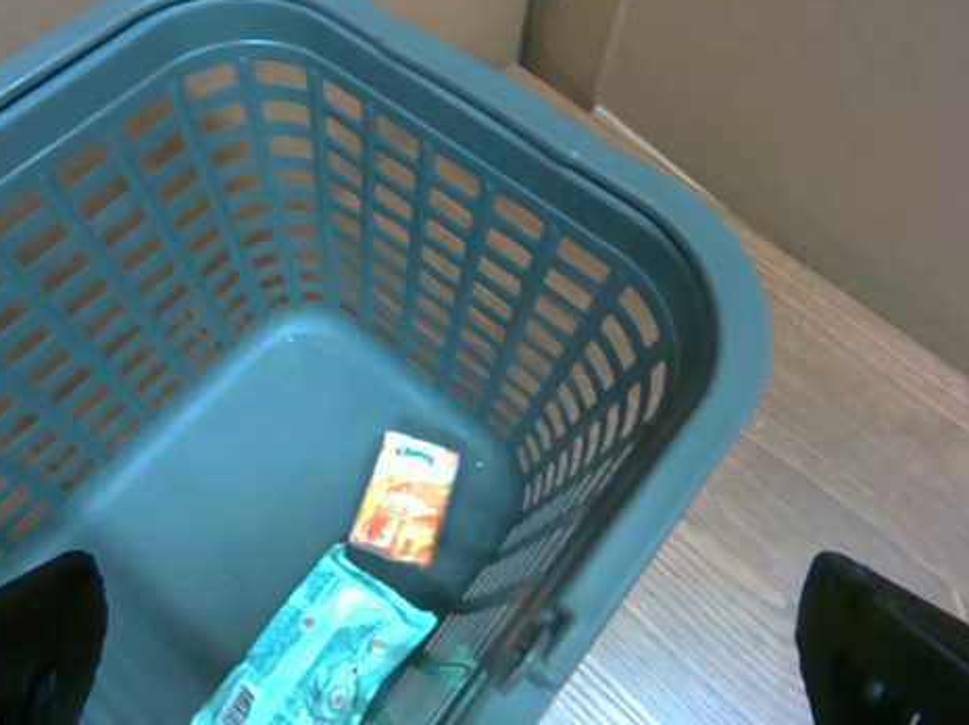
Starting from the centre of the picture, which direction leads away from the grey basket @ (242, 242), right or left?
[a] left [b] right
b

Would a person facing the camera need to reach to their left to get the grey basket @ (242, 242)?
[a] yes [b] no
b

